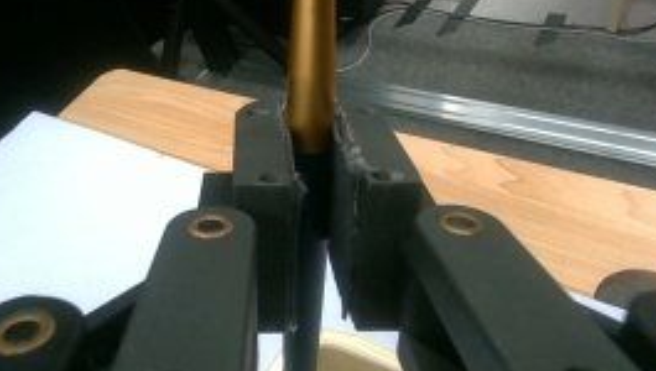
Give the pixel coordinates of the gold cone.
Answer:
(310, 13)

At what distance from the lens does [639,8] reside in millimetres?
1501

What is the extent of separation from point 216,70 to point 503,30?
84.4 cm

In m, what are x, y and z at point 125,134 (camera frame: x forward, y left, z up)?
(0.509, 0.200, 0.050)

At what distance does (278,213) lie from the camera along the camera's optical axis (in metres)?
0.082

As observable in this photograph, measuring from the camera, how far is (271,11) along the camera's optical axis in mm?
1518

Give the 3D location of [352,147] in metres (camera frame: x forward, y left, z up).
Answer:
(0.094, -0.004, 0.007)

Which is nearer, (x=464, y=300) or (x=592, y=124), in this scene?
(x=464, y=300)

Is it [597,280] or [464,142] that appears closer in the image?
[597,280]

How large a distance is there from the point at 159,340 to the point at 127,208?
1.278ft

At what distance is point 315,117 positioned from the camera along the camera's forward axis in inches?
4.10

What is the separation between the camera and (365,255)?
3.37 inches

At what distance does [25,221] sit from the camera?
428 millimetres

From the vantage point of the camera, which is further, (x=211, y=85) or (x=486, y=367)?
(x=211, y=85)

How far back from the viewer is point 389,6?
68.92 inches

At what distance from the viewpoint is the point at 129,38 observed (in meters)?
1.278

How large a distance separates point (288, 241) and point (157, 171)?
0.378m

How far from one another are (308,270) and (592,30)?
159.9 centimetres
